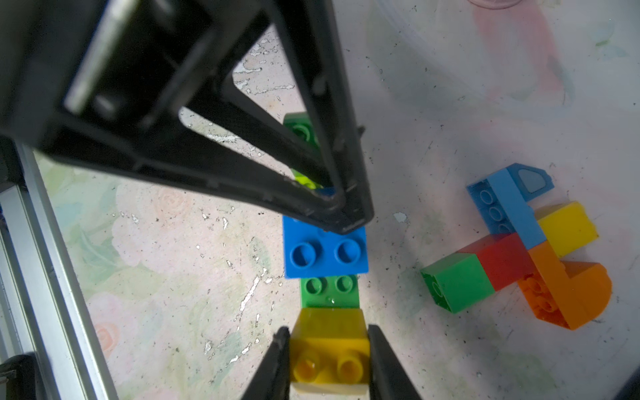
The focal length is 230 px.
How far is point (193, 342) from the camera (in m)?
0.210
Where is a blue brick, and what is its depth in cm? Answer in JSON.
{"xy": [325, 255], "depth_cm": 8.4}
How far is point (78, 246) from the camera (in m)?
0.226
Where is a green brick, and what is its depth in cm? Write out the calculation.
Location: (328, 294)
Edge pixels: (301, 293), (358, 291)
Size in pixels = sqrt((358 - 301)**2 + (293 - 291)**2) = 57 px
Actual size ~ 2.6 cm
Depth = focal length * actual size / size in pixels = 230 * 2.6 / 57 = 10.5 cm
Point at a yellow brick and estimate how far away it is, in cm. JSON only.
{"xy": [328, 350], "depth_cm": 8.2}
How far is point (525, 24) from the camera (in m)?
0.259
